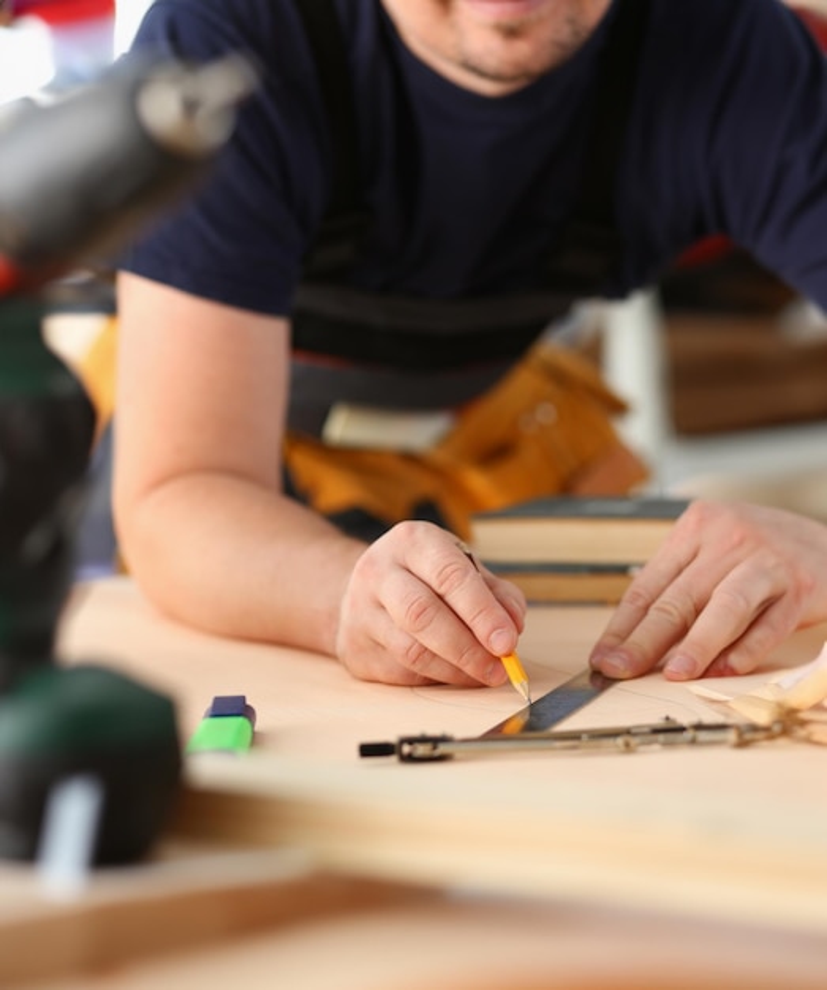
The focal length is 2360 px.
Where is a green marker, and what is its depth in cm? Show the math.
Position in the image: (225, 726)
Edge pixels: (188, 753), (252, 706)
Size in pixels = √((252 - 188)² + (753 - 706)²) = 79 px
True size ≈ 3.9 cm
Depth = focal length · true size / size in pixels = 2360 · 3.9 / 79 = 116.5 cm
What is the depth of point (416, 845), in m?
0.967
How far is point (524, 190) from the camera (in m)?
1.829
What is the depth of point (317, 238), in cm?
178.0
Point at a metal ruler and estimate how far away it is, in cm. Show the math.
Position in the image: (554, 706)
Edge pixels: (481, 737), (607, 677)
Size in pixels = √((607 - 481)² + (737 - 677)²) = 140 px
True size ≈ 7.3 cm
Depth = focal length · true size / size in pixels = 2360 · 7.3 / 140 = 123.1 cm
